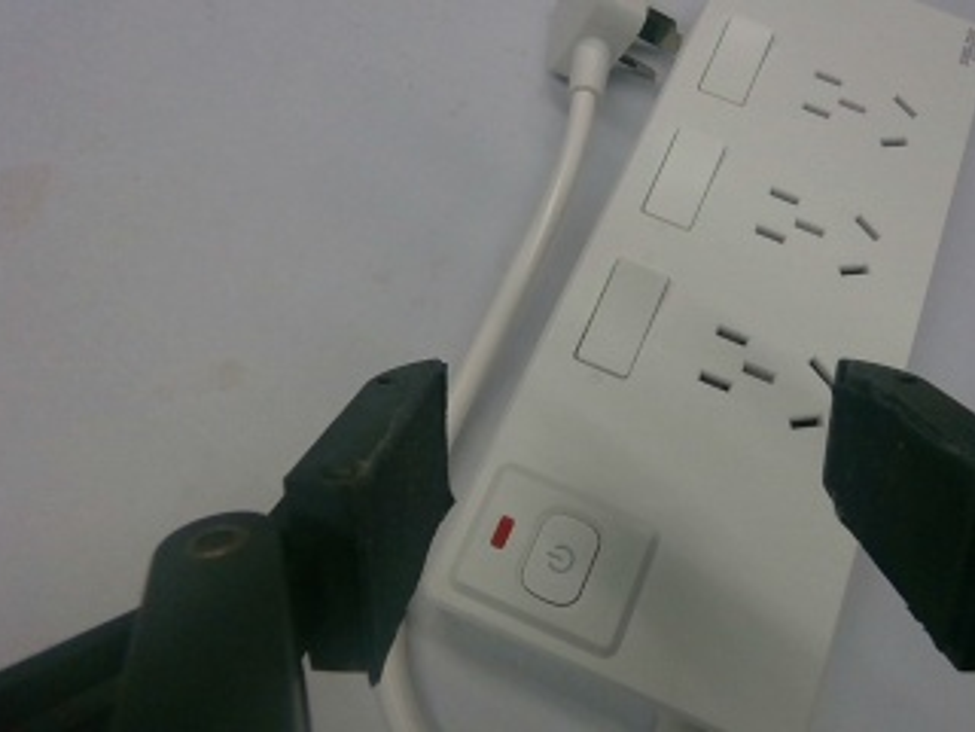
Please estimate the real-world length of the power button, taking its longest visible dimension. Round it.
2 cm
is the power button over 2.8 cm wide
No
